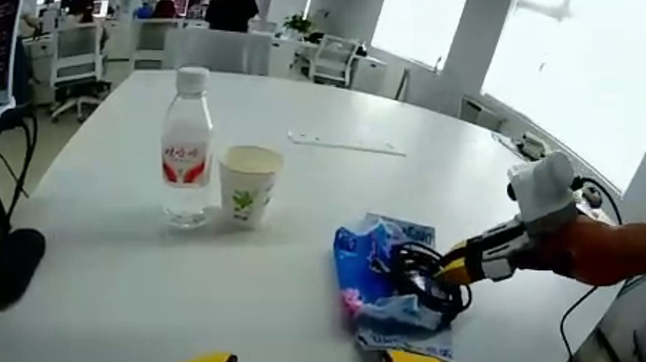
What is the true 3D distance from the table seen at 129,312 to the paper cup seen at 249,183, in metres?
0.176m
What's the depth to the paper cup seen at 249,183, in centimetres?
30.9cm
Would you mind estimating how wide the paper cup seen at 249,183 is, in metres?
0.061m
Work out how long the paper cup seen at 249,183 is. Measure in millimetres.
90mm
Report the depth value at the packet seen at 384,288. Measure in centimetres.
30.1cm
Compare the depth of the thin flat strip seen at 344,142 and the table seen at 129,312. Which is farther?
the thin flat strip
